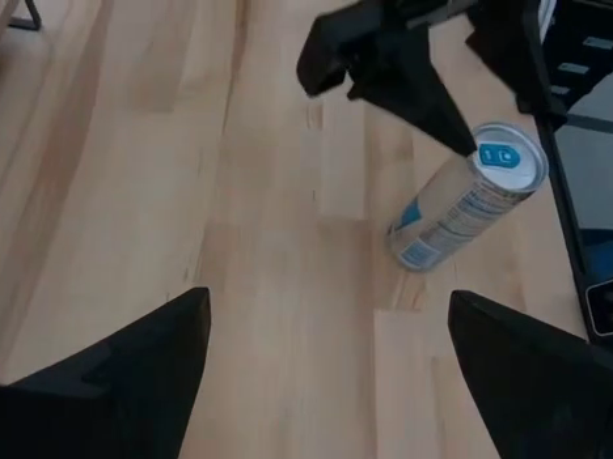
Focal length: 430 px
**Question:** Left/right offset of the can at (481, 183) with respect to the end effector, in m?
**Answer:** right: 0.090 m

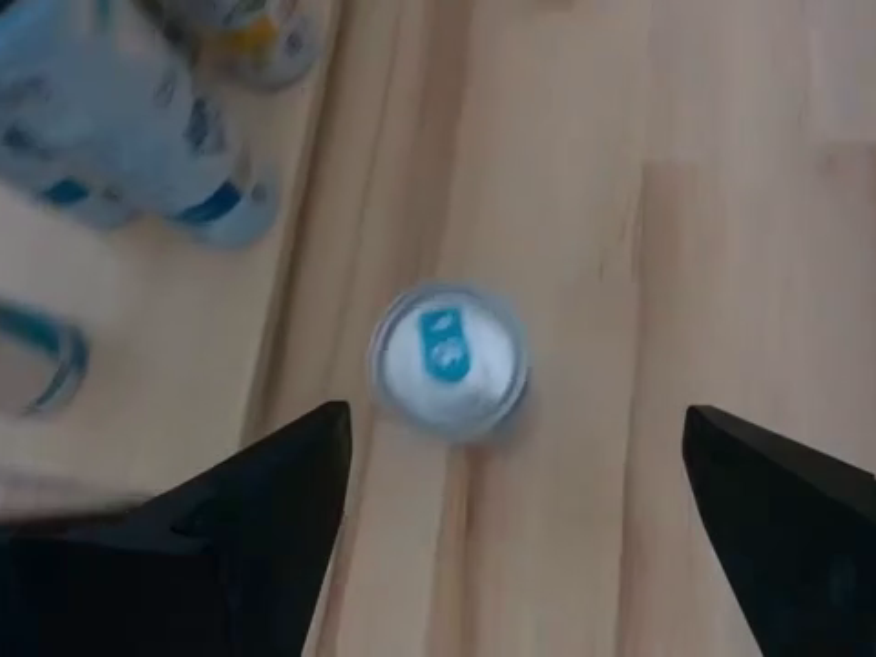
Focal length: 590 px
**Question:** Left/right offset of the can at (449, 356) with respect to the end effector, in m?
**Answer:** left: 0.020 m

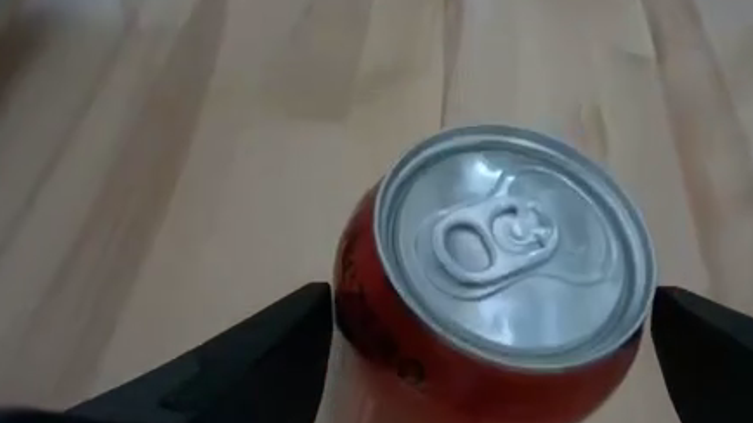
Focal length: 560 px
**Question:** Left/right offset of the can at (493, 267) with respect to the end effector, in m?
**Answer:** left: 0.004 m

